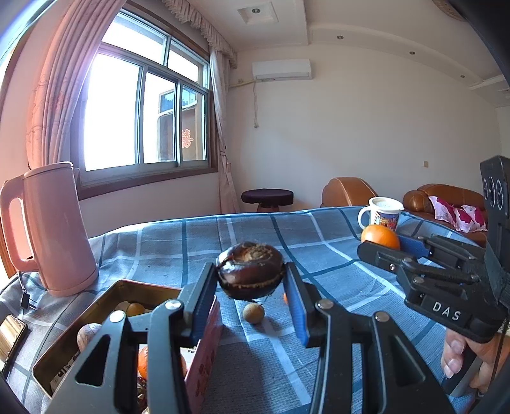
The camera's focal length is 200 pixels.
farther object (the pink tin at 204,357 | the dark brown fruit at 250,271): The pink tin.
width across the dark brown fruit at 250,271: 1.6 in.
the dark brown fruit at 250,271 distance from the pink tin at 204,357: 4.1 in.
